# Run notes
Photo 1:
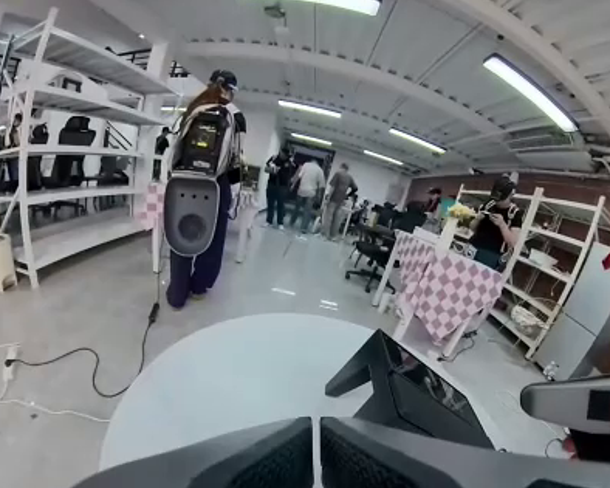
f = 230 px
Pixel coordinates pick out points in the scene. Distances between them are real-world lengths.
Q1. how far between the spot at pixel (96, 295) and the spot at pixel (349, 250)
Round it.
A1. 13 ft

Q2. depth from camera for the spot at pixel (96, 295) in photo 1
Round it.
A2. 4 ft

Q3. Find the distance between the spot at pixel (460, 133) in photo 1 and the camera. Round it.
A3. 13 ft

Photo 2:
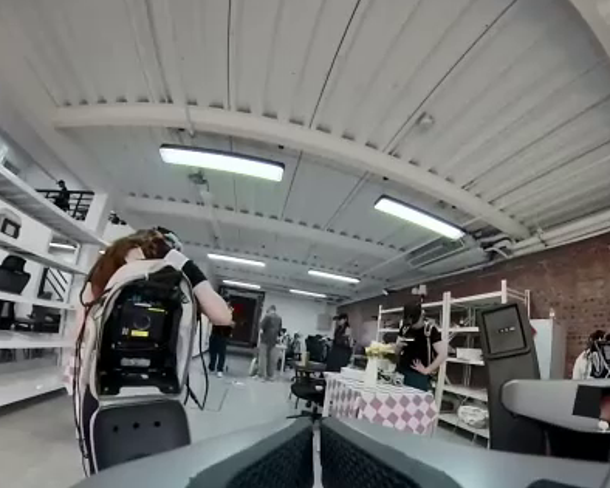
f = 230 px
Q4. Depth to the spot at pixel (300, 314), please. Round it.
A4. 18 ft

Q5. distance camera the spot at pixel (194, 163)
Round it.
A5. 7 ft

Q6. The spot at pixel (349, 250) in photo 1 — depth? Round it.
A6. 15 ft

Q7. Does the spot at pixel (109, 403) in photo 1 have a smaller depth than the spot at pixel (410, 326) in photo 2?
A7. yes

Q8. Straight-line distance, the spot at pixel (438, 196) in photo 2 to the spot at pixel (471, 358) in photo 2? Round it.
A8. 7 ft

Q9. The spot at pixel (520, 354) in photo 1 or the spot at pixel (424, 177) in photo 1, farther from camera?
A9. the spot at pixel (424, 177) in photo 1

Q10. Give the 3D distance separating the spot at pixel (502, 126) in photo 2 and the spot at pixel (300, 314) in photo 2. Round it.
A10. 17 ft

